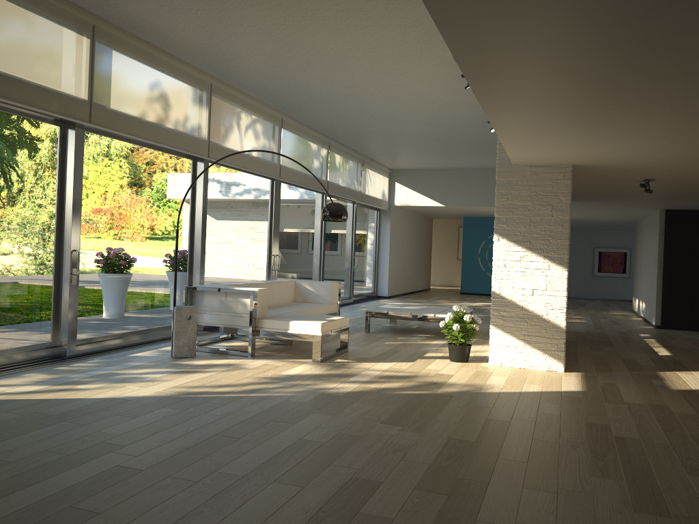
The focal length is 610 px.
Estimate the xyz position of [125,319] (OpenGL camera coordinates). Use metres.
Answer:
(-2.26, -0.66, -6.11)

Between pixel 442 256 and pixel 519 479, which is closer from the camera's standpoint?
pixel 519 479

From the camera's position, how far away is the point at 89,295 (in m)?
5.64

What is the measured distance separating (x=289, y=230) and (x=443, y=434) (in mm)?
6232

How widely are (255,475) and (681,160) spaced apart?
4515 millimetres

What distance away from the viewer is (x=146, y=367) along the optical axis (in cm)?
515

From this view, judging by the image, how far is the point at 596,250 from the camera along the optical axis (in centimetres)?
1693

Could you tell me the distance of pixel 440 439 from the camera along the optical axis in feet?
11.3

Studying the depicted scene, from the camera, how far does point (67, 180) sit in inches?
211

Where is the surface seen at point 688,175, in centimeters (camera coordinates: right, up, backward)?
(341, 79, -610)

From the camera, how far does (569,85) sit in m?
3.14

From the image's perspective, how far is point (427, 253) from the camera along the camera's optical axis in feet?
59.6

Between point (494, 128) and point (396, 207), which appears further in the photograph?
point (396, 207)

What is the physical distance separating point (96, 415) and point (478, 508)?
2353 millimetres

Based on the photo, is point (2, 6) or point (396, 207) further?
point (396, 207)

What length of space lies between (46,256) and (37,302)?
0.40 m

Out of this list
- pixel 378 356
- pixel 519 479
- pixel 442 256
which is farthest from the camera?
pixel 442 256

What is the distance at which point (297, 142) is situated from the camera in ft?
30.8

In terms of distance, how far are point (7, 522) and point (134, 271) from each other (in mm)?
4162

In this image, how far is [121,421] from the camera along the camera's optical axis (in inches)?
140

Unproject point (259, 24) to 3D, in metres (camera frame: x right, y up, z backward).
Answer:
(-0.80, 2.05, -5.40)

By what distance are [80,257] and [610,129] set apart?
4.54 meters

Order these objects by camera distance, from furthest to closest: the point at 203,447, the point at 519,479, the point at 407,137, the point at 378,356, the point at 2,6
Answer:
the point at 407,137, the point at 378,356, the point at 2,6, the point at 203,447, the point at 519,479
